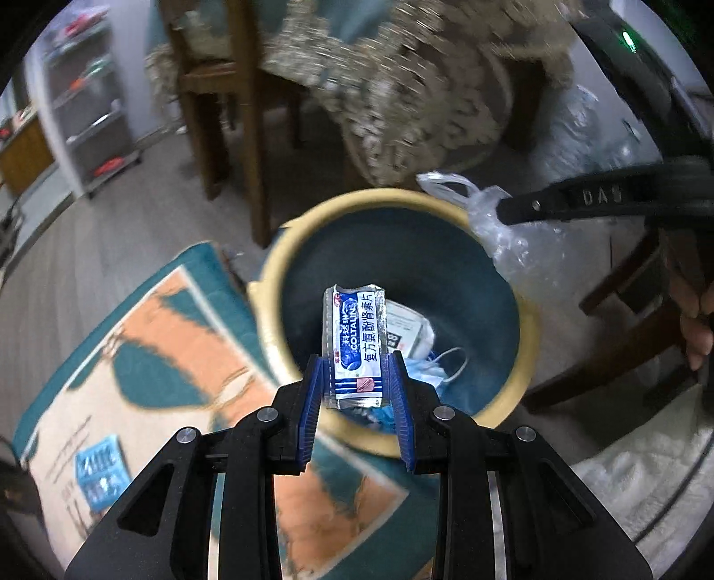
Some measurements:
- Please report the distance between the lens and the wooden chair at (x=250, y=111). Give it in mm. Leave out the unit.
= 349
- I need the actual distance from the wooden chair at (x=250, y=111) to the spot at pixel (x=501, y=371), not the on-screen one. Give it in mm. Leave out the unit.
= 502
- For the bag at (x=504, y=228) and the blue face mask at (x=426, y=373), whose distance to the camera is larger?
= blue face mask
